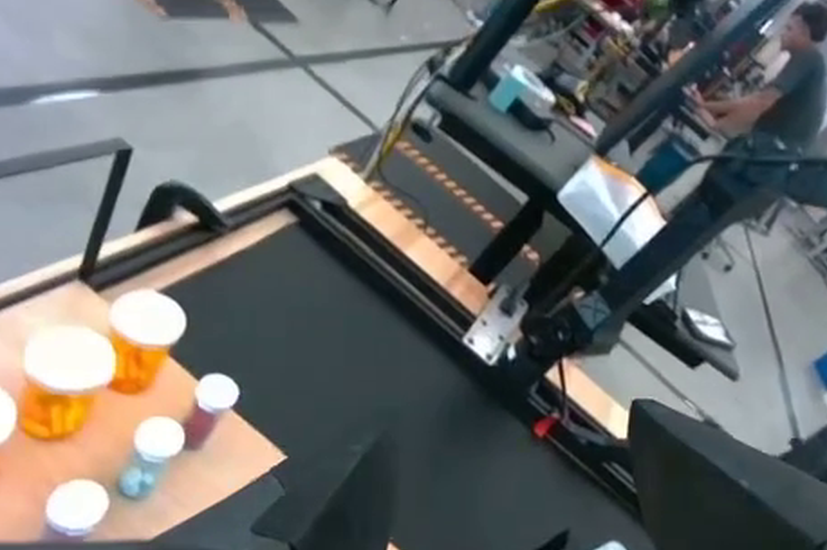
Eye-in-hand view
Question: Of the two sideways gaps around the small pink bottle at (x=215, y=394), is the gap to the left border the larger one?
Answer: no

Question: Assuming x increases rightward, does the small pink bottle at (x=215, y=394) have a larger x-coordinate than the image's centre pixel?
Answer: no

